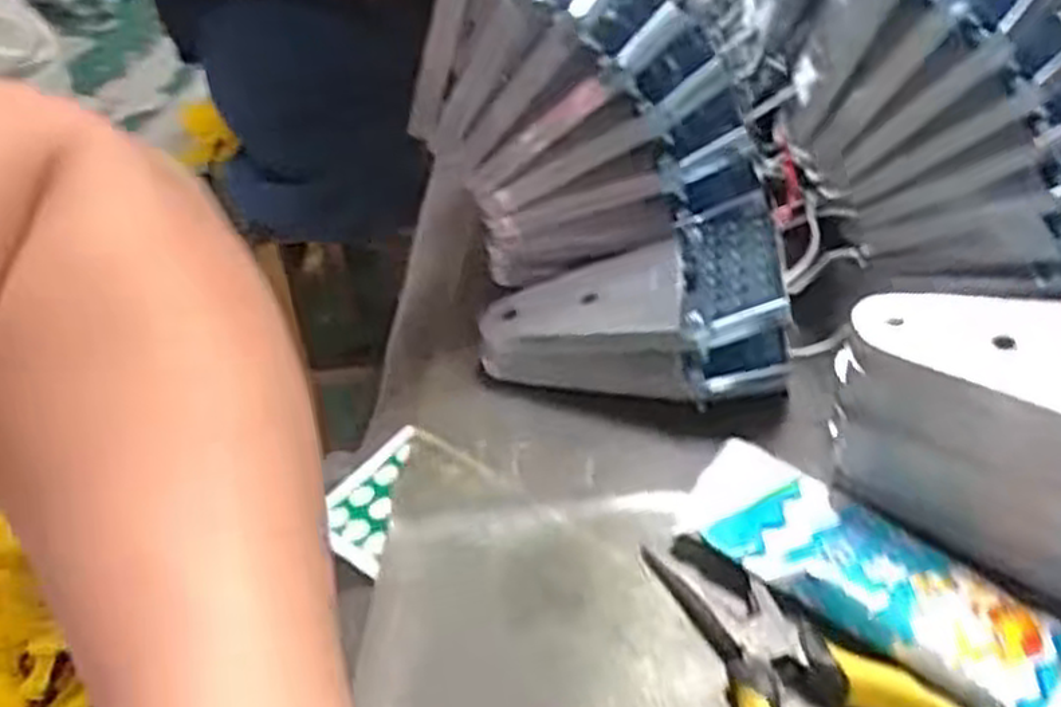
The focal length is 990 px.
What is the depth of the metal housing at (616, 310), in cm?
43.9
